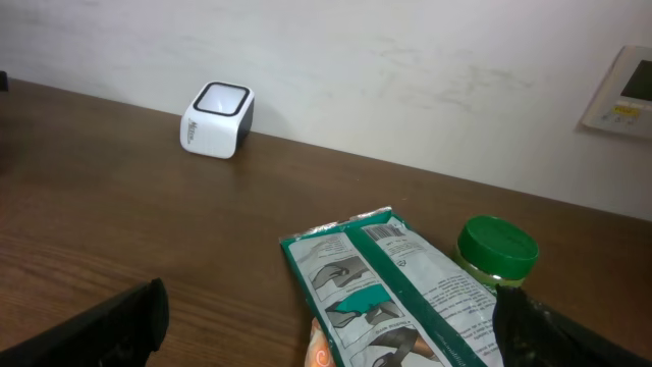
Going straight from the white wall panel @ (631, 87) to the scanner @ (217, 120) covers 62.9 cm.
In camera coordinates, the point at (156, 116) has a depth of 62.7 cm.
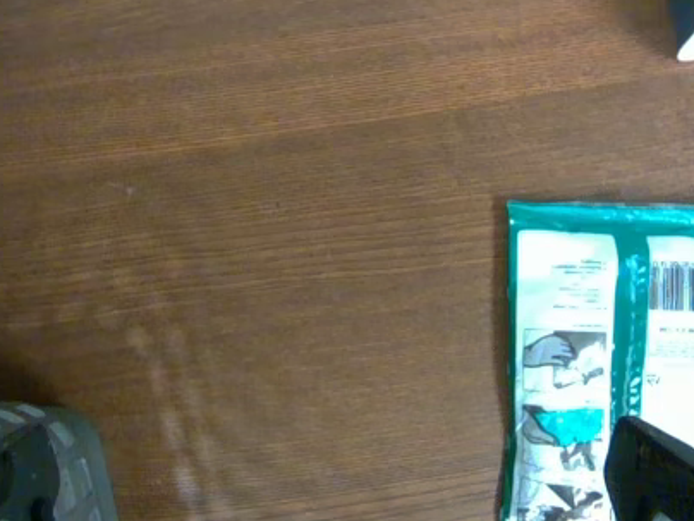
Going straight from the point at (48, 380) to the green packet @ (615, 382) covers 37.6 cm.
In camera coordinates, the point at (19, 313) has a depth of 38.5 cm.
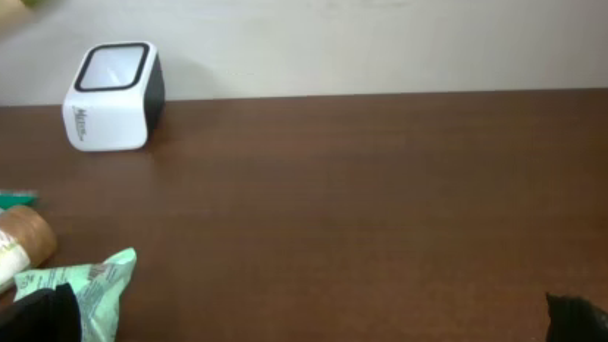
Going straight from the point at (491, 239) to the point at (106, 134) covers 40.0 cm.
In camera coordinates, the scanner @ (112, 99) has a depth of 50.5 cm.
